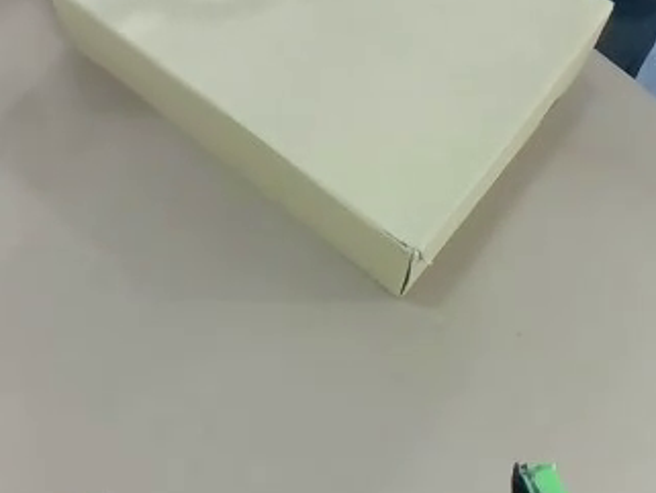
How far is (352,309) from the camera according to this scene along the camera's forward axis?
0.513 metres

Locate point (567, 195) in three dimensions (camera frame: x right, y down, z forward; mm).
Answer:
(177, -38, 530)

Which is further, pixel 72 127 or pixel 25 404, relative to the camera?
pixel 72 127

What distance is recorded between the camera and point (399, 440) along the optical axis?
1.601 ft

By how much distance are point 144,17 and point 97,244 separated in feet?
0.582

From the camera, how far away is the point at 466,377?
0.498 m

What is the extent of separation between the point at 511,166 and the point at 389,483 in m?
0.244

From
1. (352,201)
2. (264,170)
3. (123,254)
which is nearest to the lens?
(352,201)

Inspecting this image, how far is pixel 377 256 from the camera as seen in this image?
46.2 cm

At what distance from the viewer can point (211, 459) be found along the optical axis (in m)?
0.489

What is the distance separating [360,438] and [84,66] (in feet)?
1.192

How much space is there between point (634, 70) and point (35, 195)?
30.52 inches

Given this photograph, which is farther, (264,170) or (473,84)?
(264,170)

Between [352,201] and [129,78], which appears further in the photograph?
[129,78]

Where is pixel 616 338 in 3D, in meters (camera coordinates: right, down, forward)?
(0.206, 0.066, 0.501)

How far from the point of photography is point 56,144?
0.555 metres

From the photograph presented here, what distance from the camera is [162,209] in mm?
537

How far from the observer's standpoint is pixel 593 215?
52.5cm

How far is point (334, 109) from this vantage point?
42.2 cm

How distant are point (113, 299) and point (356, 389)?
0.608 ft

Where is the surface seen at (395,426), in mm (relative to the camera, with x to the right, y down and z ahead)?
(46, 121, 491)

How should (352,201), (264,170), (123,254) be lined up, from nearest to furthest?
(352,201) < (264,170) < (123,254)

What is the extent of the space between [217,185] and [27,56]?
8.30 inches
